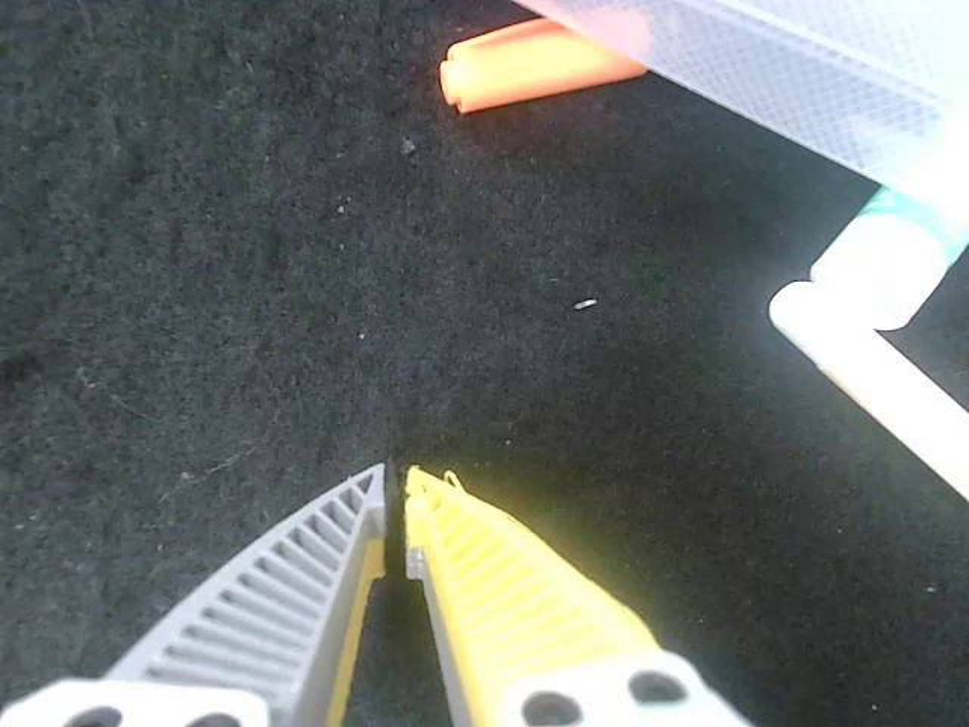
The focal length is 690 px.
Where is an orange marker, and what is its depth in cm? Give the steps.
Position in the image: (536, 65)
Endpoints: (440, 79), (601, 45)
Span in pixels = √((601 − 440)² + (79 − 45)²) = 165 px
Real span ≈ 3.4 cm
Distance from the camera = focal length × real span / span in pixels = 690 × 3.4 / 165 = 14.2 cm
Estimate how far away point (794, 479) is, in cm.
13.9
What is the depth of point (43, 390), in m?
0.139
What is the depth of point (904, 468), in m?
0.142
